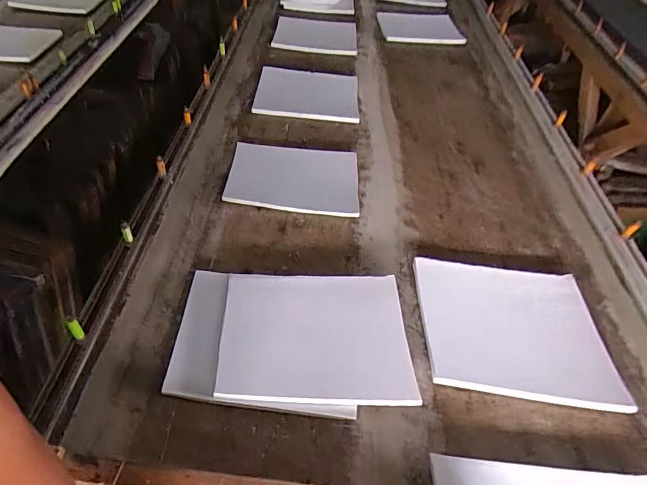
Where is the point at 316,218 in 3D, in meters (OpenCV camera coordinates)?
(-0.016, -0.047, 0.835)

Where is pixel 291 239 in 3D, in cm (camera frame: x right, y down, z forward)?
(-6.1, -0.7, 80.8)

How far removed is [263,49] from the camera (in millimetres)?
1270

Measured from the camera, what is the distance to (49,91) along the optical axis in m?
0.95

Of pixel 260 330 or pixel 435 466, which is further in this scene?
pixel 260 330

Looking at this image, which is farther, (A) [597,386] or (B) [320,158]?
(B) [320,158]

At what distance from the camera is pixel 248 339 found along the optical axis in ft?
2.10

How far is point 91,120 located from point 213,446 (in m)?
1.33

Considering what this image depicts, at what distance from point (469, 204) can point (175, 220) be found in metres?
0.58

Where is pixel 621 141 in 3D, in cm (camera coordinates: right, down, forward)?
(90.5, -31.4, 141.0)

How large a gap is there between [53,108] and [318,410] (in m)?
0.90

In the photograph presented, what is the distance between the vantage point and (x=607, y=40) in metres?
1.45

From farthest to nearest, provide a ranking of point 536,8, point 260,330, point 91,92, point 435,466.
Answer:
point 536,8 → point 91,92 → point 260,330 → point 435,466

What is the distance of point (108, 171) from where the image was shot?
1494 millimetres

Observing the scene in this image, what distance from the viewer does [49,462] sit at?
1.154 feet

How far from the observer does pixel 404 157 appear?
3.233ft

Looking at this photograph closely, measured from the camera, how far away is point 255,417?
0.58m

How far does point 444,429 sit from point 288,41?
3.495 feet

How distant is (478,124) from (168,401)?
919 mm

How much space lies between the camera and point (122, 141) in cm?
154.3

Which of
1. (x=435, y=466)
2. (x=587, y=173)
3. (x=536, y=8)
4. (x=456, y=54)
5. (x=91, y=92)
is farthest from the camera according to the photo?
(x=536, y=8)

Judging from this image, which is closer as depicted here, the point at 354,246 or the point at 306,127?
the point at 354,246

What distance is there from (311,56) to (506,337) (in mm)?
919
